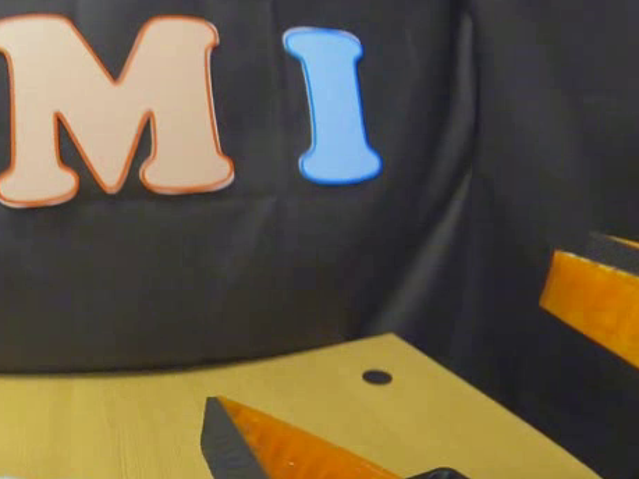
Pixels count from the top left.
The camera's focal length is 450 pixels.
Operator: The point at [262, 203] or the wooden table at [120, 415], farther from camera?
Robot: The point at [262, 203].
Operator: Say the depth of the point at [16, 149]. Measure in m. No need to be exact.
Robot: 0.46 metres.
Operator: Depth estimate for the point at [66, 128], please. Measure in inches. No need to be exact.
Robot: 19 inches.
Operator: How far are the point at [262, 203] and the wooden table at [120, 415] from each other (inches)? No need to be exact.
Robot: 16 inches.
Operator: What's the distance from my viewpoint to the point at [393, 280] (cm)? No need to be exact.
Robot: 89 centimetres.
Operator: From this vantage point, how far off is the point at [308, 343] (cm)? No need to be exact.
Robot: 81 centimetres.
